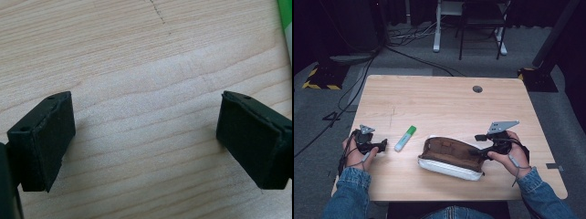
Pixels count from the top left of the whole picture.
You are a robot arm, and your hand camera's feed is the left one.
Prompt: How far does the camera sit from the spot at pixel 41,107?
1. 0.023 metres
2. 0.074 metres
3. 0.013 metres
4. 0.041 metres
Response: 2. 0.074 metres

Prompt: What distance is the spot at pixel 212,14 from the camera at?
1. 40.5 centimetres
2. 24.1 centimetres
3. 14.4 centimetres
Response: 3. 14.4 centimetres

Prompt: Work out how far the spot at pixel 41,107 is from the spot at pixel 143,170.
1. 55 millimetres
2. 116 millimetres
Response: 1. 55 millimetres

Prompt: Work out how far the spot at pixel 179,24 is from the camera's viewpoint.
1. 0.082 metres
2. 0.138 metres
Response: 2. 0.138 metres

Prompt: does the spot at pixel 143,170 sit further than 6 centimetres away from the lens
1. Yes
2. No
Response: 1. Yes

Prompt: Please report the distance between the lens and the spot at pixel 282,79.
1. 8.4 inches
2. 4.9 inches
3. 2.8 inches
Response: 2. 4.9 inches

